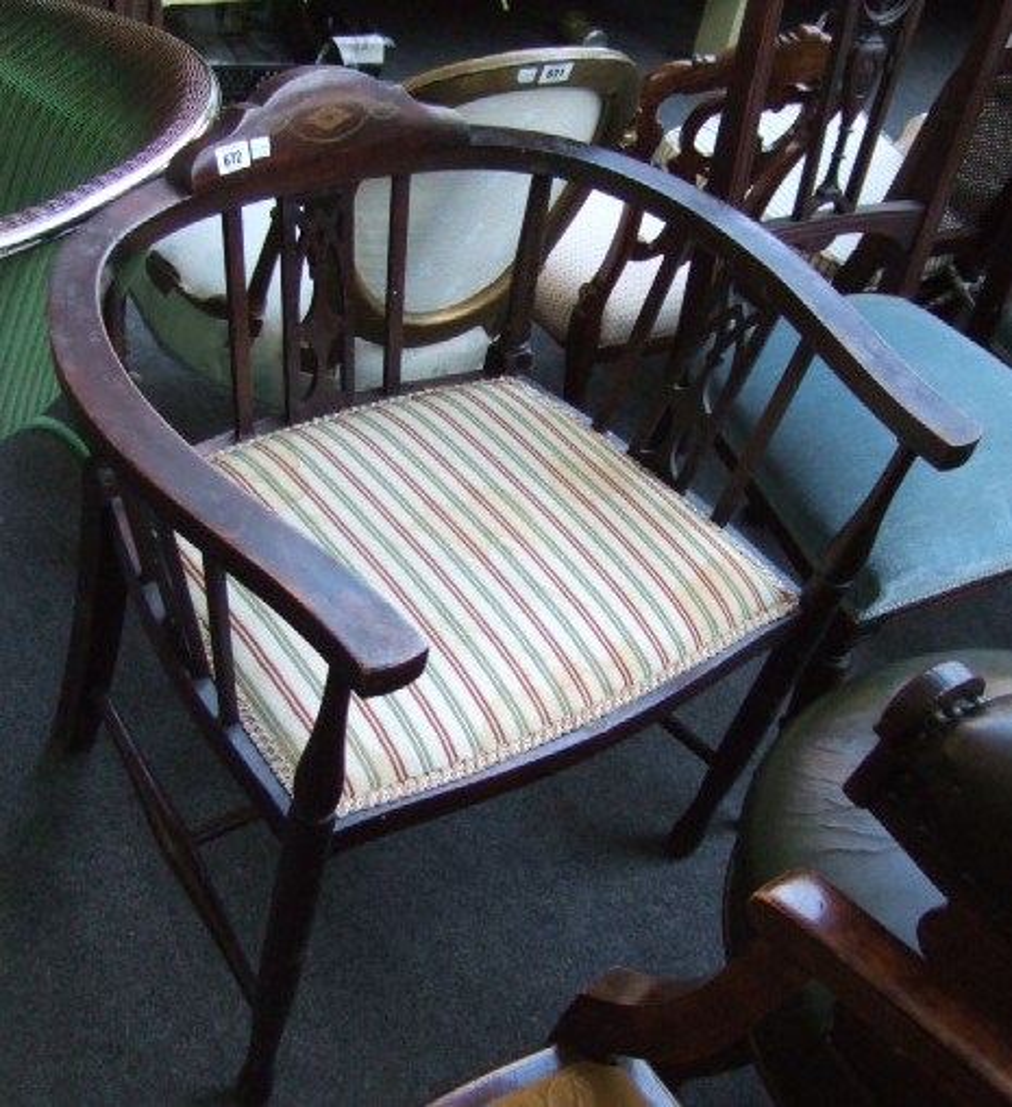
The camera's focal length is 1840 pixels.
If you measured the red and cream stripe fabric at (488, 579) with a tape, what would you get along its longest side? about 0.47 metres
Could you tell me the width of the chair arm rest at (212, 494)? about 0.05 metres
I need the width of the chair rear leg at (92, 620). about 0.05 metres
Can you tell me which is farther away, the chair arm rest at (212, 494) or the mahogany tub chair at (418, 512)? the mahogany tub chair
